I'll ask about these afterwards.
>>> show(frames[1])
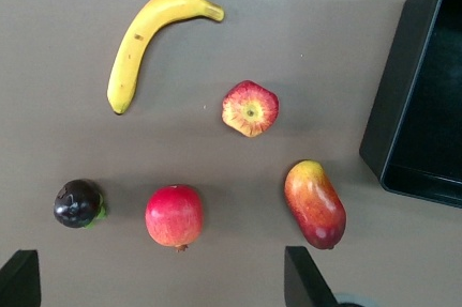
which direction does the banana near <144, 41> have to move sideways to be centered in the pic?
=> right
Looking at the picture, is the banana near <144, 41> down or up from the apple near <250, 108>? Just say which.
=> up
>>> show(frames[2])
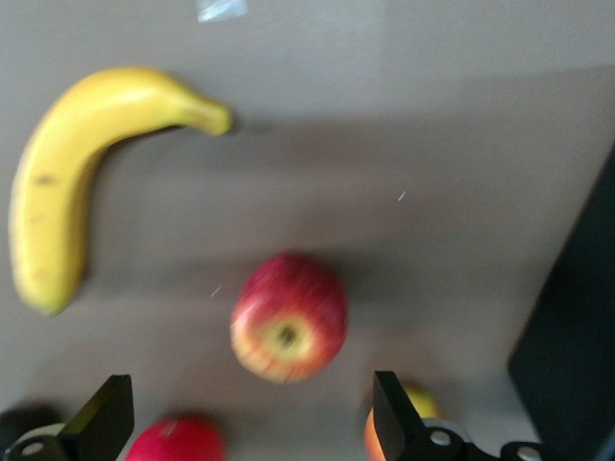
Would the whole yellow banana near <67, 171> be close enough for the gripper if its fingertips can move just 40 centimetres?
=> yes
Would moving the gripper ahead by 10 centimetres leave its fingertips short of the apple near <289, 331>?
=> no
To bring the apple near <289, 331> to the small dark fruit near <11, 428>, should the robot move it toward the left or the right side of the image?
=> left
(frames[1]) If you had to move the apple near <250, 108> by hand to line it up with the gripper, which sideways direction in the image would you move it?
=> left
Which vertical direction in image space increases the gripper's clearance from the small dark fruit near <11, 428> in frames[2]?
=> up
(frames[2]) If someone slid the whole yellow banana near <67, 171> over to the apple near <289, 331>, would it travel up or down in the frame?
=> down
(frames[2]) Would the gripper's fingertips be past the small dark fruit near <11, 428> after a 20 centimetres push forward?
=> yes
